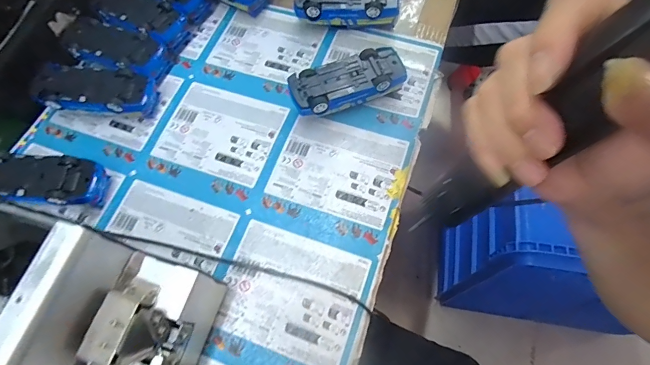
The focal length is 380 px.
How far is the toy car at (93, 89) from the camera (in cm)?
44.3
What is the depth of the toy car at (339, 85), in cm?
43.0
